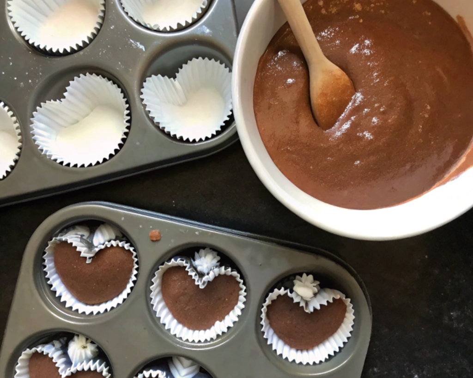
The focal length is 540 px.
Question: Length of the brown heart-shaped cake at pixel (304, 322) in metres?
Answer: 0.052 meters

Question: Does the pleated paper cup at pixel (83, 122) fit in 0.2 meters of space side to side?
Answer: yes

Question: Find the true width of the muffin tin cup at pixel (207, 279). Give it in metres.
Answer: 0.065 meters

